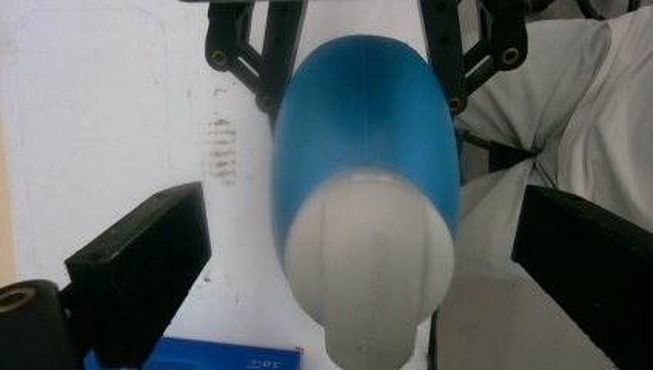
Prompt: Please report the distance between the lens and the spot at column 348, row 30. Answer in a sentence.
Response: The range from the camera to the spot at column 348, row 30 is 33.9 centimeters.

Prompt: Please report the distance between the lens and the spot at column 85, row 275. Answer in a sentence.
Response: The range from the camera to the spot at column 85, row 275 is 7.1 centimeters.

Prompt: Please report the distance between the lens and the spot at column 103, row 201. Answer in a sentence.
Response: The range from the camera to the spot at column 103, row 201 is 38.7 centimeters.

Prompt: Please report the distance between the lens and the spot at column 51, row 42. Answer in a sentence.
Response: The range from the camera to the spot at column 51, row 42 is 36.9 centimeters.

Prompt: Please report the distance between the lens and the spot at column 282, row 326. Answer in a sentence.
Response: The range from the camera to the spot at column 282, row 326 is 38.5 centimeters.

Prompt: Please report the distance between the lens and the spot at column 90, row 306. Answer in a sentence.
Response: The range from the camera to the spot at column 90, row 306 is 7.4 centimeters.

